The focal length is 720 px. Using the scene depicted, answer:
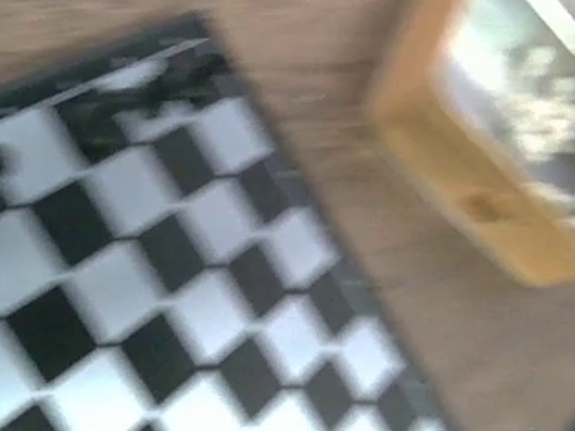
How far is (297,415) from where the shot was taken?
322 mm

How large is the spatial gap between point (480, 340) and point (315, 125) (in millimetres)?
167

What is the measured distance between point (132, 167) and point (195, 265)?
0.163 feet

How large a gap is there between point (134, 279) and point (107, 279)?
0.040ft

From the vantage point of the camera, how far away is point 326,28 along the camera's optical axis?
1.441 ft

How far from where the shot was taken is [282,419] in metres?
0.32

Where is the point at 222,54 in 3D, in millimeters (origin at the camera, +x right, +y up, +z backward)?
(-33, 80, -358)

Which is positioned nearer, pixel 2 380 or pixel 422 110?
pixel 2 380

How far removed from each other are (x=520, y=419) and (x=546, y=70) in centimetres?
27.3

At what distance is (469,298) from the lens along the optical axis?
17.63 inches

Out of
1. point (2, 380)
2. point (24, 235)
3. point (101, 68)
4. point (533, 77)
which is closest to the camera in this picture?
point (2, 380)

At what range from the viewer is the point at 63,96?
0.972 ft

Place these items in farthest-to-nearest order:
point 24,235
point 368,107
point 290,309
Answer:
point 368,107
point 290,309
point 24,235

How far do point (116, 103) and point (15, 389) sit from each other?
0.13m

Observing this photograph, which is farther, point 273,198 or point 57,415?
point 273,198

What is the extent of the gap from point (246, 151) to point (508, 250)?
207 millimetres

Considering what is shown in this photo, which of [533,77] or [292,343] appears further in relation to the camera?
[533,77]

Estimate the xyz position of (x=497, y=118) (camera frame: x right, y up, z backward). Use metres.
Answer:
(0.150, 0.070, -0.519)

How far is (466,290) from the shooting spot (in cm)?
44.7

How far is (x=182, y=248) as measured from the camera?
310 millimetres

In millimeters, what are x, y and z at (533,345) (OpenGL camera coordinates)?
(161, -85, -473)

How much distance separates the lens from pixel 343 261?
1.210 ft

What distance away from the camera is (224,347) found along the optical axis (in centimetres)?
30.8
